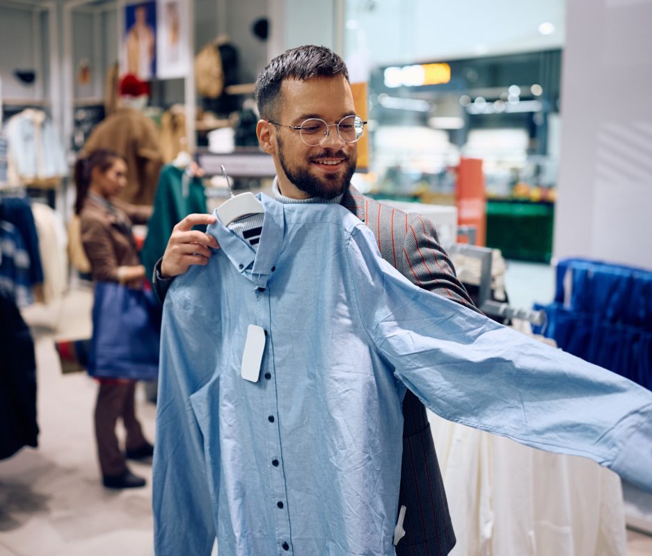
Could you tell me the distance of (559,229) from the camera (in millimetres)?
3479

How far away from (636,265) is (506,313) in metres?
1.68

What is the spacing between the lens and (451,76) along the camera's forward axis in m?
7.25

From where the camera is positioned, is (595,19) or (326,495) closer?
(326,495)

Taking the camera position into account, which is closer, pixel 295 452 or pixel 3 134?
pixel 295 452

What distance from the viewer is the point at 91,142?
6496 mm

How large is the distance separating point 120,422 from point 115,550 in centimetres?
147

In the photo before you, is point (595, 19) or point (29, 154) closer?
point (595, 19)

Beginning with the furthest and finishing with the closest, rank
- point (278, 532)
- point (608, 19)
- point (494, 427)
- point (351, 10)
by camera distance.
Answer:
point (351, 10)
point (608, 19)
point (278, 532)
point (494, 427)

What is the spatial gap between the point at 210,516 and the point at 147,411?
9.26 feet

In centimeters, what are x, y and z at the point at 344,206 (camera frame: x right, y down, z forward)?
(4, -14, 128)

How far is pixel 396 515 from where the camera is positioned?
129cm

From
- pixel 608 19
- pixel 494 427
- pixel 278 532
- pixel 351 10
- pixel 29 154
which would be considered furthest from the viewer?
pixel 29 154

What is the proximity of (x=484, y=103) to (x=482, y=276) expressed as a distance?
11.3 m

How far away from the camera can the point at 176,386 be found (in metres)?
1.49

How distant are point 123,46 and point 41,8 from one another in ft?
7.43

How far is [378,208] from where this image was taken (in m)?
1.29

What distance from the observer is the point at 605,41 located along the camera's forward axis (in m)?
3.20

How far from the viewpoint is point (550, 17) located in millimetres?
5520

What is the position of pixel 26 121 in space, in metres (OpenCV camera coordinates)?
(-3.22, -1.68, 7.16)

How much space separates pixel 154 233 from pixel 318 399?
2051 millimetres

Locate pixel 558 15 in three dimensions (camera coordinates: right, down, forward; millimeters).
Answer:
(1880, -2125, 5391)

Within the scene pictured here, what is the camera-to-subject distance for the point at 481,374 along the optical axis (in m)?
1.12
